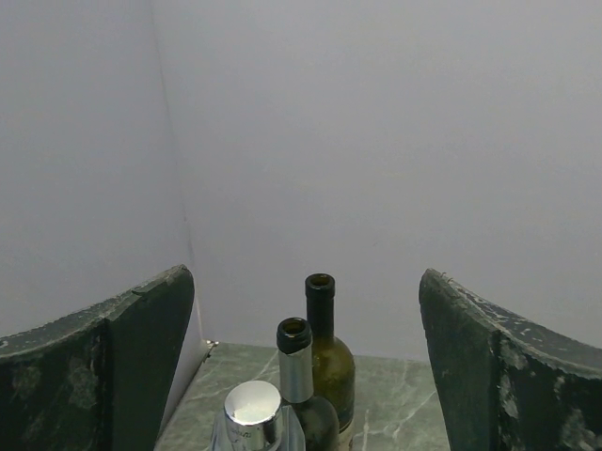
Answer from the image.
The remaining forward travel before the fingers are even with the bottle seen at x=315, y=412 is 1.8 cm.
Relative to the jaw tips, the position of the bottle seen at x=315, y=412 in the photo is lower.
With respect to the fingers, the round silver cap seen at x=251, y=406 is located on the left.
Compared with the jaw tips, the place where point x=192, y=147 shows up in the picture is higher.
